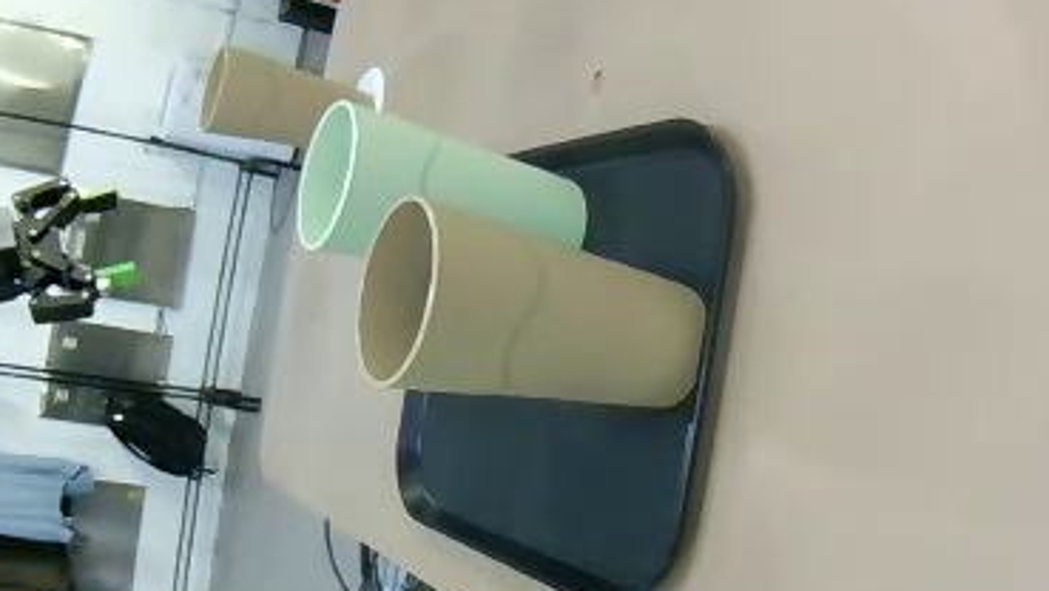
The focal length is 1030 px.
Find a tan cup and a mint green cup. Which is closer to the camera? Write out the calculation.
Tan cup: pixel (473, 305), depth ≈ 42.5 cm
Mint green cup: pixel (373, 157), depth ≈ 52.7 cm
Compare the depths: 42.5 < 52.7
Closer to the camera: tan cup
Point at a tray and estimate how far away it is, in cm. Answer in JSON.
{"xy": [561, 490], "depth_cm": 60.5}
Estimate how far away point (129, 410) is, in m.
3.903
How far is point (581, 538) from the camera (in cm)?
58.4
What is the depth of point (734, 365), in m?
0.492
